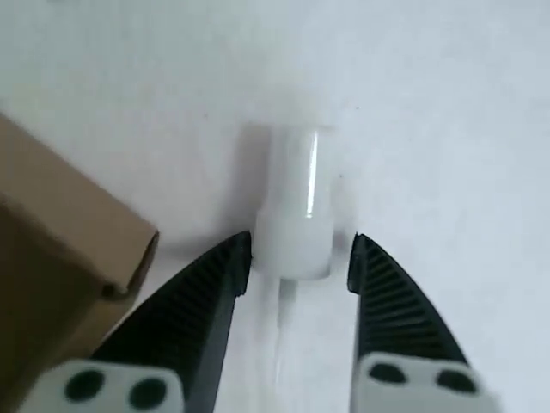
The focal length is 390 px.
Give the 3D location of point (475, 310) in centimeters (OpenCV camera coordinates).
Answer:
(8.5, 4.6, 17.2)

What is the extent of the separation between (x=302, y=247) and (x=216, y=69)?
0.07 m

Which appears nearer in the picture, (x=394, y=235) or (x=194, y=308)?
(x=194, y=308)

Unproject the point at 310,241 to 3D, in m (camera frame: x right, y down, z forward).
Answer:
(0.009, 0.012, 0.130)

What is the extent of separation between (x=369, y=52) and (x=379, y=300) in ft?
0.32

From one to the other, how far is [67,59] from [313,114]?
89 mm

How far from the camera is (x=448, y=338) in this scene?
0.09 meters

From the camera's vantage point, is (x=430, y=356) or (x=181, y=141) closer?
(x=430, y=356)

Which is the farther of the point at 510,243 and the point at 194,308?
the point at 510,243

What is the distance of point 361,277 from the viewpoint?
116mm

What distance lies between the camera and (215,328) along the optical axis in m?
0.10

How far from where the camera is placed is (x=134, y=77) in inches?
5.42

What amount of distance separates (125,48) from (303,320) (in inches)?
4.83

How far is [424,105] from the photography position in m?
0.16

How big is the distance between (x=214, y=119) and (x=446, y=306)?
12.5 centimetres

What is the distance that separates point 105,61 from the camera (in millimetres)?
136

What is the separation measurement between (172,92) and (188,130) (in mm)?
14

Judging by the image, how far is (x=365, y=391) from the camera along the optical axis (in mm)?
72

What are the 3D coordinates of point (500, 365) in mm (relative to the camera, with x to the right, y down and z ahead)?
(99, 72, 177)

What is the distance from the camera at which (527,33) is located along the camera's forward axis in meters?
0.16

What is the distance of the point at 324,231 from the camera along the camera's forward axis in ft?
0.43
